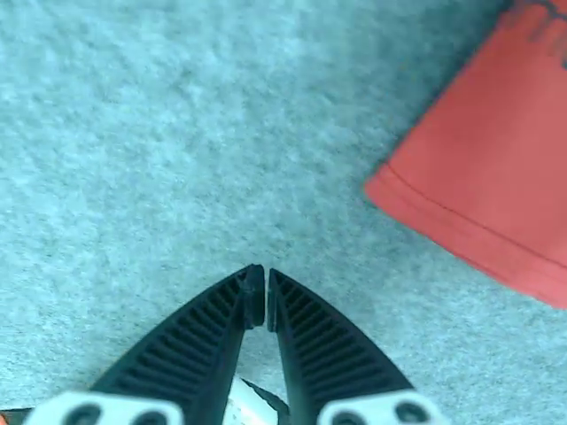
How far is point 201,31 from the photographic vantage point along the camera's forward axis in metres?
0.16

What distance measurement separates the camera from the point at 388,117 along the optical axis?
0.17 m

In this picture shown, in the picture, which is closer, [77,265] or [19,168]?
[19,168]

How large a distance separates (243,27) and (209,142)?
5.2 cm

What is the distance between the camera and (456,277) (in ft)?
0.70

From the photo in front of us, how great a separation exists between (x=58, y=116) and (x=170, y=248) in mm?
82

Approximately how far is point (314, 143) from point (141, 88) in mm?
79

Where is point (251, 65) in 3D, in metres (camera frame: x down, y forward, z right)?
(-0.061, 0.165, -0.017)

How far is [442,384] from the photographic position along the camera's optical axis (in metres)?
0.26

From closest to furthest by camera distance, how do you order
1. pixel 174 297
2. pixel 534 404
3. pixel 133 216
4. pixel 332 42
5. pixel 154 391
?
pixel 154 391, pixel 332 42, pixel 133 216, pixel 174 297, pixel 534 404

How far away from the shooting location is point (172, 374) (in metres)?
0.09

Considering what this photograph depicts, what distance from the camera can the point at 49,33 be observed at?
16.3 cm

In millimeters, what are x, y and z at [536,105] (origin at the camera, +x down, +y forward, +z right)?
(-39, 145, 88)

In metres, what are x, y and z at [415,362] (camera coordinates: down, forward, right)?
(0.093, 0.248, 0.076)

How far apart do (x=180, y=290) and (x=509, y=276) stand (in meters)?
0.17

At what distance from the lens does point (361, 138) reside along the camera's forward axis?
0.18 m

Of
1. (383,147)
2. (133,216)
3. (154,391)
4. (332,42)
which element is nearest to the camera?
(154,391)

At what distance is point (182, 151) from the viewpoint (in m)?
0.19

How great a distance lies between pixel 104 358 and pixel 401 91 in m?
0.25

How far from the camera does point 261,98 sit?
17.2 centimetres

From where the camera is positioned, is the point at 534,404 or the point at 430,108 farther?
the point at 534,404

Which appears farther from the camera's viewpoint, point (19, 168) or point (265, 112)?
point (19, 168)

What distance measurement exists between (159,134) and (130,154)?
0.02 meters
